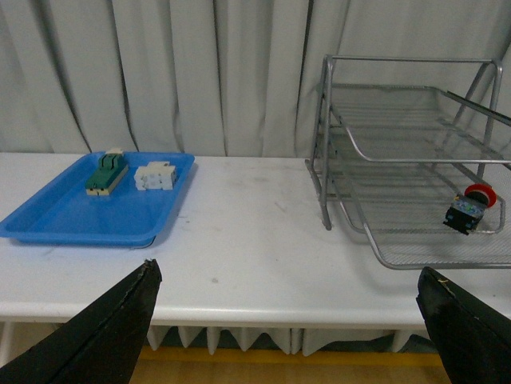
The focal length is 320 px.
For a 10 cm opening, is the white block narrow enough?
yep
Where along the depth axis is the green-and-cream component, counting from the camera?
67.0 cm
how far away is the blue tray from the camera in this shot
56.8 cm
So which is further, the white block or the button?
the white block
